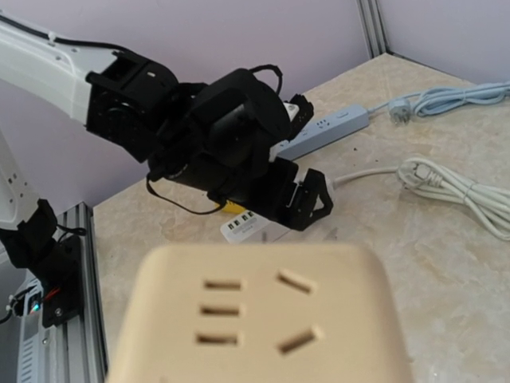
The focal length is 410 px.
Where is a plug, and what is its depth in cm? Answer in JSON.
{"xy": [399, 107], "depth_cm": 61.5}
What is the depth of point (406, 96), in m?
0.66
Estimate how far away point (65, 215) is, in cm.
79.6
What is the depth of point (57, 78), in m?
0.33
